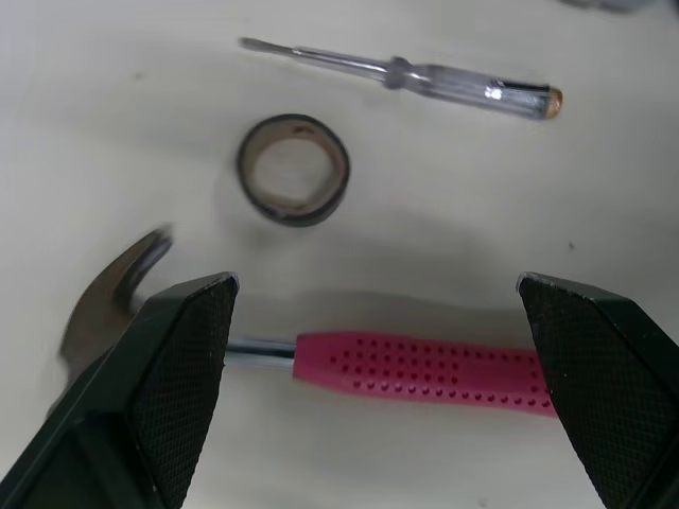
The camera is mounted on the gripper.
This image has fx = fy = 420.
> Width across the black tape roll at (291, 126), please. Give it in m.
About 0.042 m, judging by the image.
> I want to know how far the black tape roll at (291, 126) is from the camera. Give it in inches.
Depth: 6.2 in.
